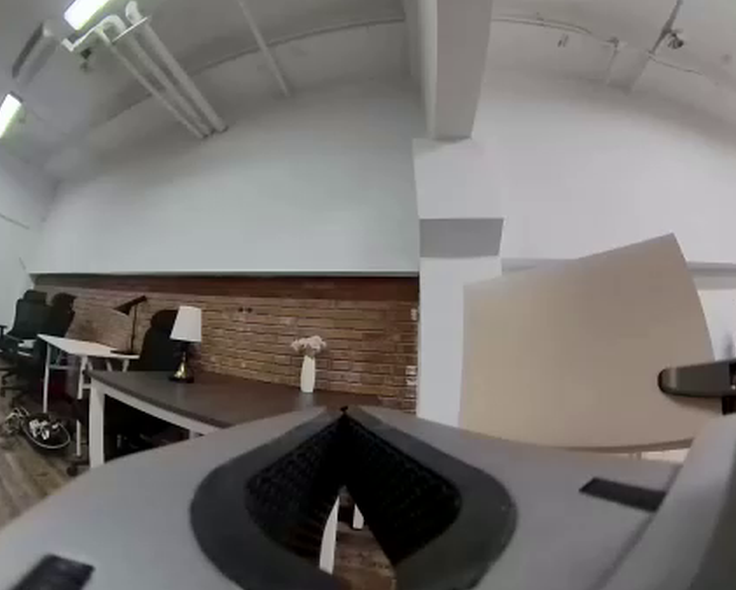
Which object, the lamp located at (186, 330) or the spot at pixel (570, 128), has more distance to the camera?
the spot at pixel (570, 128)
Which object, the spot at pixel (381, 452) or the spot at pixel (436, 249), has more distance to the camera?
the spot at pixel (436, 249)
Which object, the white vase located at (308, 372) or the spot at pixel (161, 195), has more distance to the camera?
the spot at pixel (161, 195)
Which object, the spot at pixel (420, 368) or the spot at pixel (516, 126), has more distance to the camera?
the spot at pixel (516, 126)
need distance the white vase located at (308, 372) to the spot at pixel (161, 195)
7.0ft
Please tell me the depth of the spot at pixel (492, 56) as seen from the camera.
5.2ft
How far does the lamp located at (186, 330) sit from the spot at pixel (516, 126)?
8.0ft
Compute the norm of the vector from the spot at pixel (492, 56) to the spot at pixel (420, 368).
8.0ft
